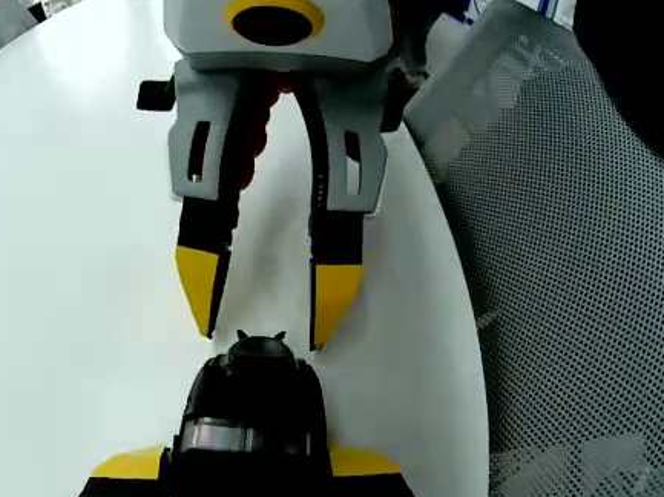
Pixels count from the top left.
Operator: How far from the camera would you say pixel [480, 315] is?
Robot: about 24.0 centimeters
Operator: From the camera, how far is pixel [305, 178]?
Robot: about 25.7 centimeters
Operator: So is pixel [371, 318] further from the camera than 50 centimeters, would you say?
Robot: no
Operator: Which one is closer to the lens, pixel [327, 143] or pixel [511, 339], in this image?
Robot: pixel [327, 143]
